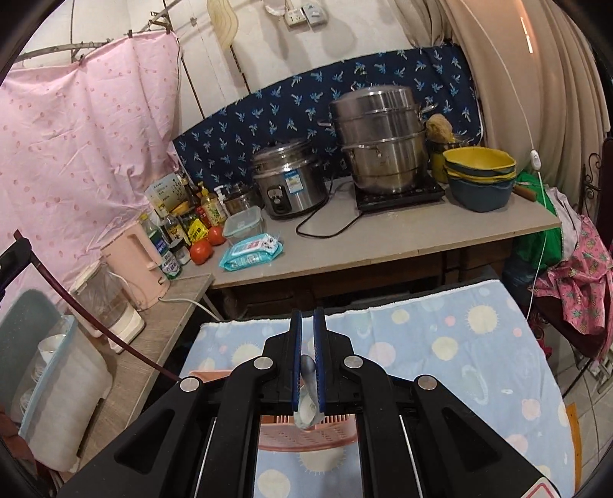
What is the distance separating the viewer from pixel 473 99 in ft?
2.074

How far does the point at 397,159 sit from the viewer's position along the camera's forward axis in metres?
0.615

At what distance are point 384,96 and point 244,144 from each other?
0.706 meters

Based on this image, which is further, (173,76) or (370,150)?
(173,76)

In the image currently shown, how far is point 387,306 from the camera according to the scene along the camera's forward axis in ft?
1.403

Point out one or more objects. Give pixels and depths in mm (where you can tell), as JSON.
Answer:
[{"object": "steel steamer pot", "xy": [379, 142], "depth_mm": 591}, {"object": "counter", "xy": [383, 245], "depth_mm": 563}, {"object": "white spoon", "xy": [308, 399]}, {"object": "chopstick", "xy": [96, 326]}, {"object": "light blue patterned cloth", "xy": [460, 345], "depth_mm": 303}, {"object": "rice cooker", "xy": [287, 180], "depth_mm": 780}]

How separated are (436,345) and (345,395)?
347 mm

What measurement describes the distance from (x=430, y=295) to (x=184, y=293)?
63.1 cm

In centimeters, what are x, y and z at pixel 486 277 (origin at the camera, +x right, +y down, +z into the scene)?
(39.0, 5.8, 40.3)

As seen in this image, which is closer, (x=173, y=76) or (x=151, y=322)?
(x=151, y=322)

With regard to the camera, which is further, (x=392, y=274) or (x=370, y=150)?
(x=392, y=274)

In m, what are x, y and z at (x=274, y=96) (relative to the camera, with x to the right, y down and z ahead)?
(-0.137, -0.651, 0.861)

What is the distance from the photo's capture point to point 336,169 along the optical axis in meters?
1.058

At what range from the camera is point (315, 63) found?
0.841 m

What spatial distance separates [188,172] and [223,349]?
1.034 metres

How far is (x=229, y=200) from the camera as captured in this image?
1.030 metres

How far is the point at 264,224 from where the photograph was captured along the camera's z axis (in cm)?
91.0

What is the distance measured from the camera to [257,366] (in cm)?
7.0
